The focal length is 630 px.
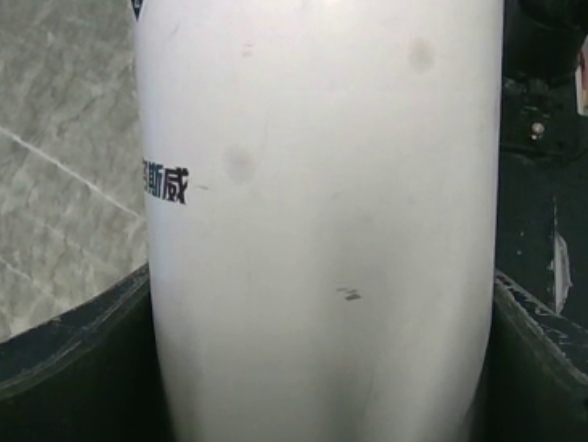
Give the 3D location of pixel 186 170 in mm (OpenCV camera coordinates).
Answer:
(-15, -7, 92)

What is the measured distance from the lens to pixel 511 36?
0.469m

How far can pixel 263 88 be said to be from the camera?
0.083 metres

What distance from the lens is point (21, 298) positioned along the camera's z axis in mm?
408

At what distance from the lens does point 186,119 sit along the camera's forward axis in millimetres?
90

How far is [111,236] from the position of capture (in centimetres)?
43.1

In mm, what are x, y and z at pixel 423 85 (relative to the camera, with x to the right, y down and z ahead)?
(18, -19, 85)

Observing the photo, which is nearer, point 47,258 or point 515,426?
point 515,426

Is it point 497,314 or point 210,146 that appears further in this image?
point 497,314

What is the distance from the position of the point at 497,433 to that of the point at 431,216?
49 mm

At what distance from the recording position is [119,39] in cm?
53.7

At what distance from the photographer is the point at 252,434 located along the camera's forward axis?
9.6 cm

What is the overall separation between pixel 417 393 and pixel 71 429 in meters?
0.049

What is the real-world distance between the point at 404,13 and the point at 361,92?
1.2cm

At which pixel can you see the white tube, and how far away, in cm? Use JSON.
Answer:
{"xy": [330, 130], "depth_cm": 8.3}

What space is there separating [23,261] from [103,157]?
0.304 ft

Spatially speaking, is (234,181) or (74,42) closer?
(234,181)

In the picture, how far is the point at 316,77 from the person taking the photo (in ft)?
0.269
